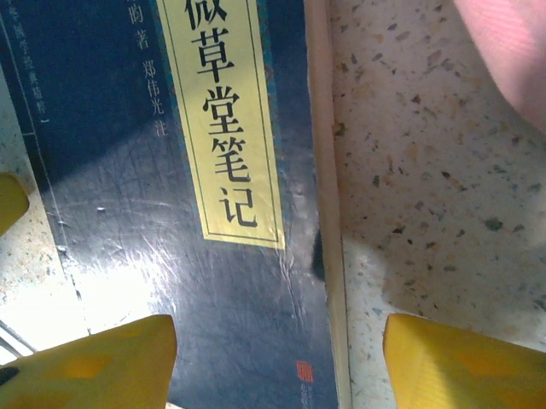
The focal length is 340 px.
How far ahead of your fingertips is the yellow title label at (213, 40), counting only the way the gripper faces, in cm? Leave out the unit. 3.0
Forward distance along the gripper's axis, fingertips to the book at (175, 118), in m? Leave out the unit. 0.034
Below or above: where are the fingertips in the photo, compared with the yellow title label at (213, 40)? below
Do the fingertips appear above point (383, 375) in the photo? yes
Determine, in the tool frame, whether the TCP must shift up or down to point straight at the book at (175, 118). up
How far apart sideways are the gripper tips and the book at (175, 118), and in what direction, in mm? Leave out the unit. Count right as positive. -32
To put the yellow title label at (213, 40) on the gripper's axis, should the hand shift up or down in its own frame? up
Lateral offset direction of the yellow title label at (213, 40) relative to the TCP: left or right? left
